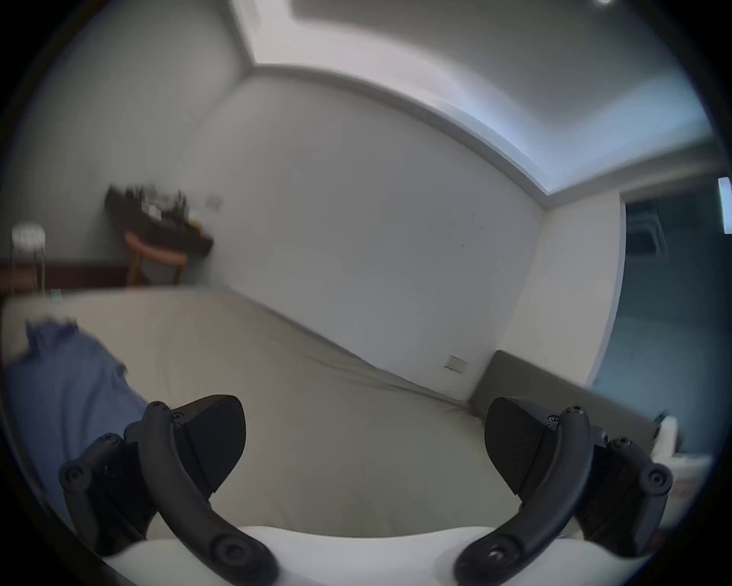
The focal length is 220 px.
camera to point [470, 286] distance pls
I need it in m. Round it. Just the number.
1.42
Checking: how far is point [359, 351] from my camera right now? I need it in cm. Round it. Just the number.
141
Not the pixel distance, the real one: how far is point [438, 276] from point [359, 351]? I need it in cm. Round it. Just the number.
73
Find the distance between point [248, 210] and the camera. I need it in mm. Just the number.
1374
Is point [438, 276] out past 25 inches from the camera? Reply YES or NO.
YES
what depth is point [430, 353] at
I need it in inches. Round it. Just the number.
56
